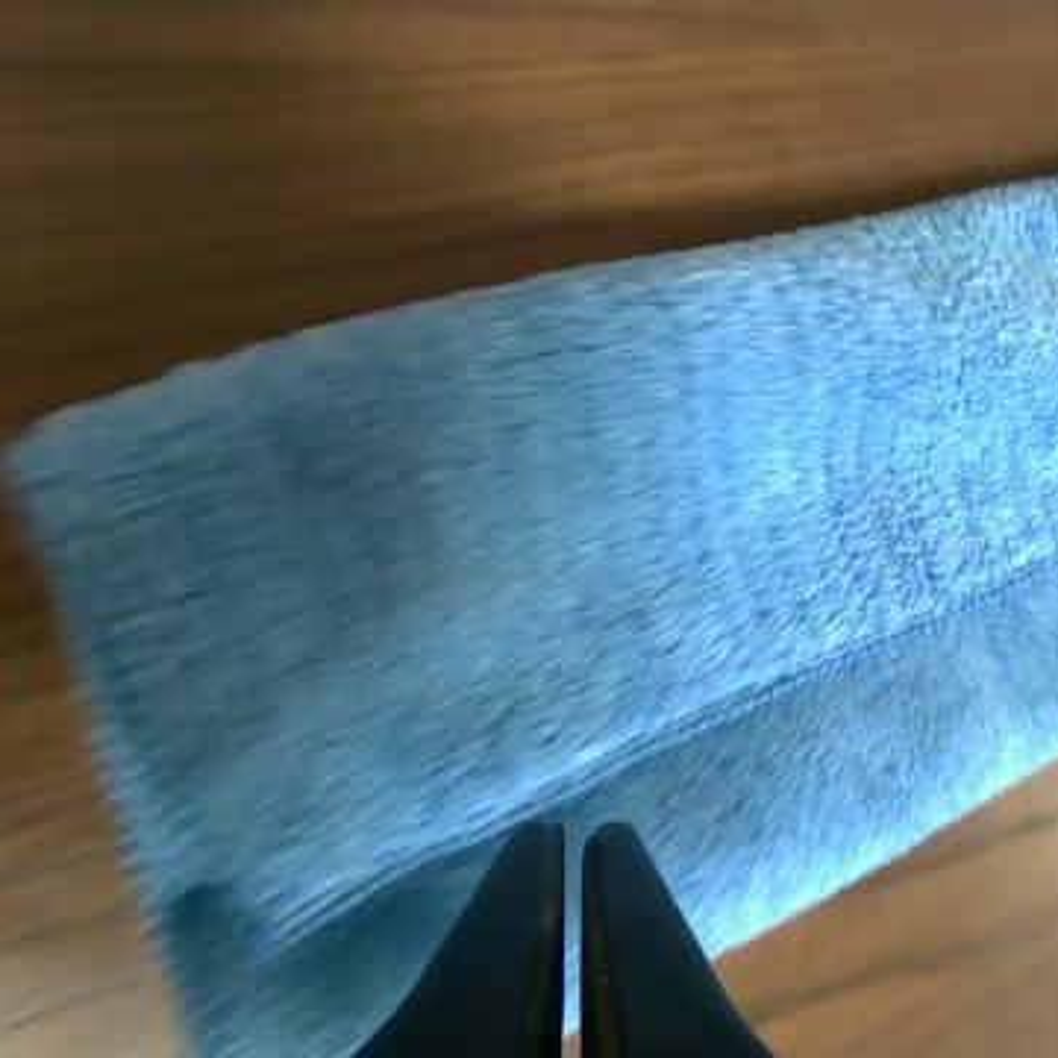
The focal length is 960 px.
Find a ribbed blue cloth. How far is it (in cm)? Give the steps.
Location: (700, 545)
Endpoints: (697, 251), (866, 869)
Span in pixels = √((866 - 697)² + (869 - 251)²) = 641 px
Real span ≈ 10.7 cm
Depth = focal length × real span / span in pixels = 960 × 10.7 / 641 = 16.0 cm
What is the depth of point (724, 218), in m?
0.176
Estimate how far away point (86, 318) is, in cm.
13.0
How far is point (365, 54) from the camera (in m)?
0.149
